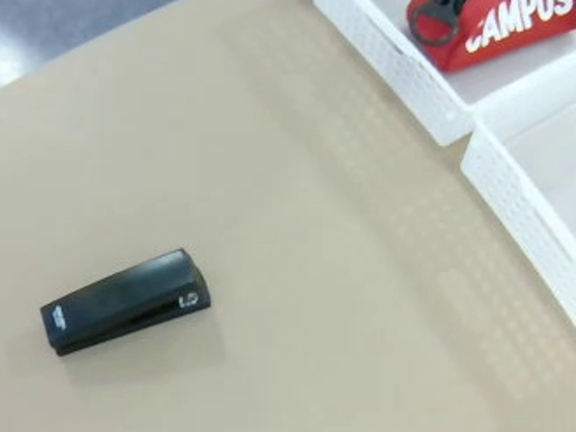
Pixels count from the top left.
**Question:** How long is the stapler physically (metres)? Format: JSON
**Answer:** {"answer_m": 0.115}

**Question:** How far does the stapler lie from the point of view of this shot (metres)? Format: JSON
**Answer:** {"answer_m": 0.430}

